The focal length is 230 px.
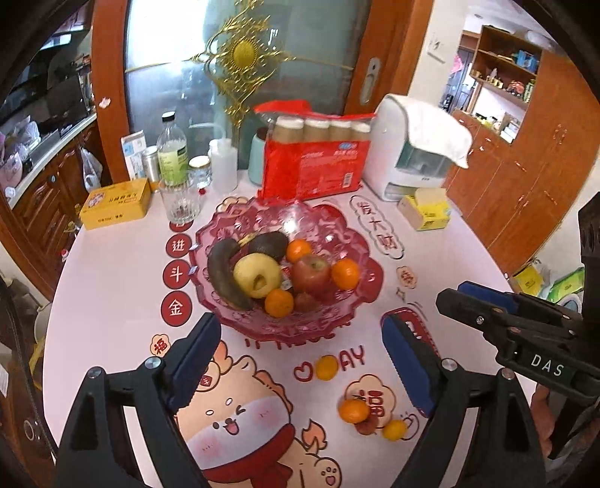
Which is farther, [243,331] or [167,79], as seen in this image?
[167,79]

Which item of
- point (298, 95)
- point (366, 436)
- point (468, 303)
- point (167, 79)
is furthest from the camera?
point (298, 95)

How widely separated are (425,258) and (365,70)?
52.7 centimetres

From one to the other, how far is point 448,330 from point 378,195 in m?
0.404

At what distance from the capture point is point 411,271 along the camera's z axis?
1.487 ft

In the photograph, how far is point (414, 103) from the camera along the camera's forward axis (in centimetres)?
41.5

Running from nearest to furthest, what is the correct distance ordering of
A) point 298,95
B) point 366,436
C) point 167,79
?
1. point 366,436
2. point 167,79
3. point 298,95

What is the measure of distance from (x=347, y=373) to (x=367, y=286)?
0.551 ft

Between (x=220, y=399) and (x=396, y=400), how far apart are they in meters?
0.256

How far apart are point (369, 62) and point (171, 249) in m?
0.672

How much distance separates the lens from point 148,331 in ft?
0.938

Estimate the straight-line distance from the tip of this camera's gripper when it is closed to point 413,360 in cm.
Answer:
7.1

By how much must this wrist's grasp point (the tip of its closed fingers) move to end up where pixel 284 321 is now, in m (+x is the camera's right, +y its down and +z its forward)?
(-0.020, 0.057, 0.178)

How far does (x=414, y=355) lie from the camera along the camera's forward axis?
77mm

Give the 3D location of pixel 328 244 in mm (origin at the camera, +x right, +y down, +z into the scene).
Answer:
(53, -18, 413)

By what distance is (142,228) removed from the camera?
41.2cm

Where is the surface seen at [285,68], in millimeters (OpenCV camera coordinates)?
(-33, -465, 438)

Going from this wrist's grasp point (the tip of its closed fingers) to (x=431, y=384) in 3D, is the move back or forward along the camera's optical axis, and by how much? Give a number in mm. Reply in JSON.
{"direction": "back", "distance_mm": 69}

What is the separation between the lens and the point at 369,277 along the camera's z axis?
42.4cm

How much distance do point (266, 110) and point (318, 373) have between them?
17.70 inches

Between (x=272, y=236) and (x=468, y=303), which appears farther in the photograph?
(x=272, y=236)

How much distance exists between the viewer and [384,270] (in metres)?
0.442

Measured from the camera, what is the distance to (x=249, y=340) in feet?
1.030

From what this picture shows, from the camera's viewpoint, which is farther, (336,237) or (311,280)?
(336,237)

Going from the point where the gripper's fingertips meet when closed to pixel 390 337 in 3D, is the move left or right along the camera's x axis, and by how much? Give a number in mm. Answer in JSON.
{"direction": "right", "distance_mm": 45}

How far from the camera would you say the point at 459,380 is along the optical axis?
0.193 feet

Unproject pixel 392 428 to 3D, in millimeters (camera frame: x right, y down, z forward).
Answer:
(127, 235, 227)
